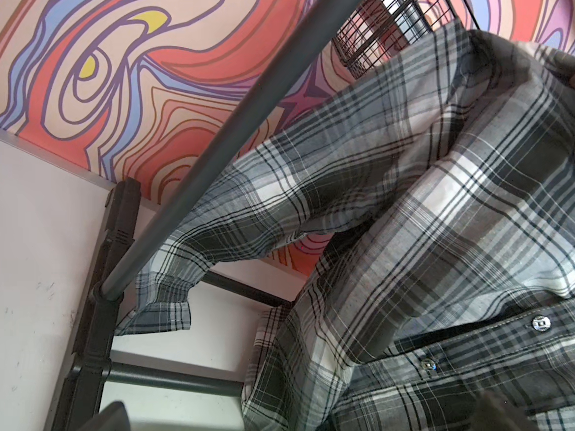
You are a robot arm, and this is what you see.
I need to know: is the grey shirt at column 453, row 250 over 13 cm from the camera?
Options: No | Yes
Yes

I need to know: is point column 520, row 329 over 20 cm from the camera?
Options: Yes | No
Yes

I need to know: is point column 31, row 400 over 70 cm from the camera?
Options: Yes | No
No

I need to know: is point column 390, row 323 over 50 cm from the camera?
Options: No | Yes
No

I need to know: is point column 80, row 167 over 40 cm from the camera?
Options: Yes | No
Yes

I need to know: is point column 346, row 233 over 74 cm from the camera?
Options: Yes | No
No

